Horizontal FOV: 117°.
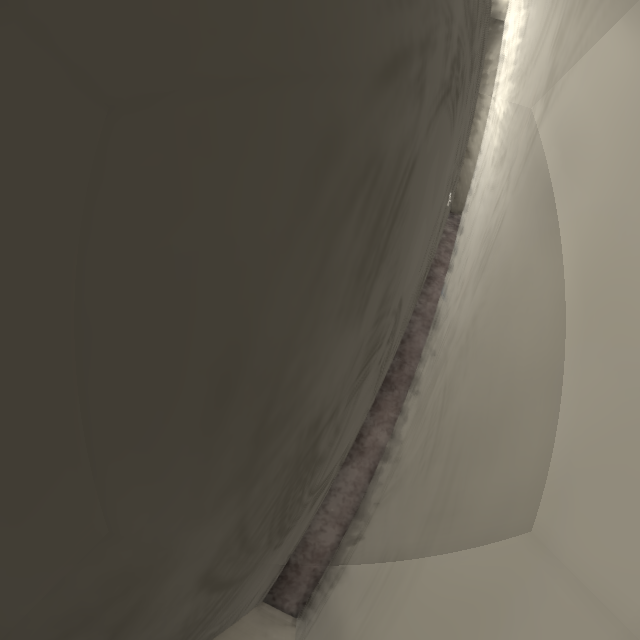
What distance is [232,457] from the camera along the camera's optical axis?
0.514ft

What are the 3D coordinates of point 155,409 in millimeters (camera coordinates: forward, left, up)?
(87, 52, -28)

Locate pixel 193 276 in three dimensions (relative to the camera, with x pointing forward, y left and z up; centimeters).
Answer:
(8.5, 3.6, 1.3)

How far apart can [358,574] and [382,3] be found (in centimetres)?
70.1

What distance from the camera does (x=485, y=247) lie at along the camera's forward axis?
666 mm

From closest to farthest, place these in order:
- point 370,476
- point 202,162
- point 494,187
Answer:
point 202,162 → point 494,187 → point 370,476

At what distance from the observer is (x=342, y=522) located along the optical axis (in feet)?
3.910

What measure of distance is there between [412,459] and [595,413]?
20.31 inches

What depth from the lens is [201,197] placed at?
0.246ft

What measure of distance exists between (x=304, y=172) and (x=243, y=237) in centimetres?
4.2

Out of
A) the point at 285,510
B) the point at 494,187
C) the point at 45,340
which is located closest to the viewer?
the point at 45,340

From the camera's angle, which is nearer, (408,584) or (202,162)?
(202,162)

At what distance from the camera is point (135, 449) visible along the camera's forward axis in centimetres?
8.2

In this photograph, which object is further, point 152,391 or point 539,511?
point 539,511

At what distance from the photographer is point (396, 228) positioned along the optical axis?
1.177 ft

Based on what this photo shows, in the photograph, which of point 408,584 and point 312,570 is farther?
point 312,570

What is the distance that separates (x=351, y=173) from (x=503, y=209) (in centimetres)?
54.0

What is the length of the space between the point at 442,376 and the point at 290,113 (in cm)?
66.2

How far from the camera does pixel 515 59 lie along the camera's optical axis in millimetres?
726

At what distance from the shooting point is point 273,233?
116 mm

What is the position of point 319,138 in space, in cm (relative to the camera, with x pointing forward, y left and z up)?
(11.7, 0.0, 7.7)

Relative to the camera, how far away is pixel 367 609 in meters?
0.256

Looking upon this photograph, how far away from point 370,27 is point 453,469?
1.211 feet
